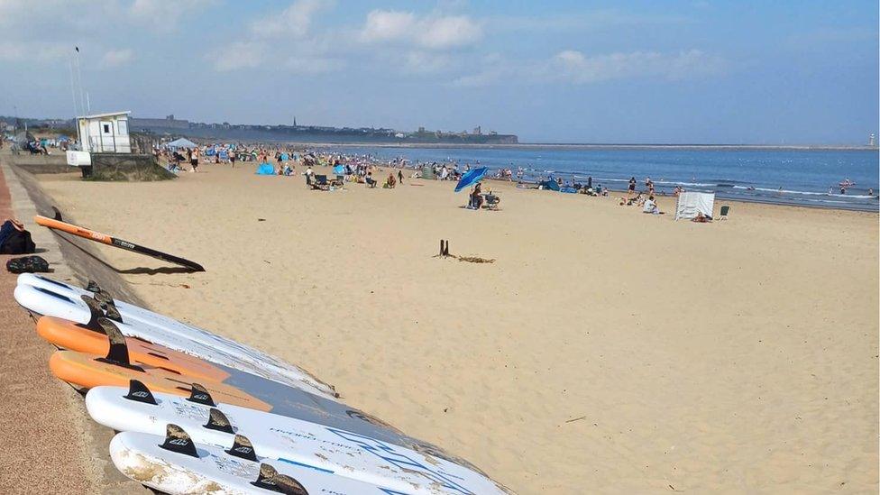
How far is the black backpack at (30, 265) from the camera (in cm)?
532.4
